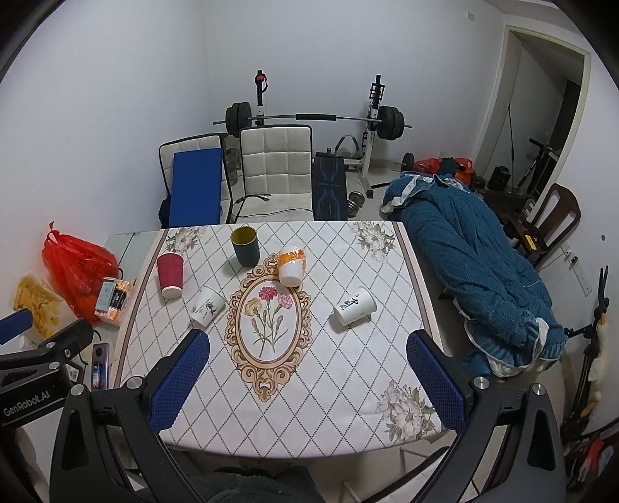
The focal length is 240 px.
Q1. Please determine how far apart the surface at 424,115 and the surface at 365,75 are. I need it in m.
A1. Around 0.79 meters.

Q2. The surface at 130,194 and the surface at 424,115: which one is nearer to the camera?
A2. The surface at 130,194, by the look of it.

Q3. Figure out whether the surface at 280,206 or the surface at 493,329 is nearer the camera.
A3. The surface at 493,329 is the nearer one.

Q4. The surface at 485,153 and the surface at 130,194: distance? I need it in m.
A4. ~3.60 meters

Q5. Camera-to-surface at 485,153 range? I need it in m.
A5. About 2.19 meters.

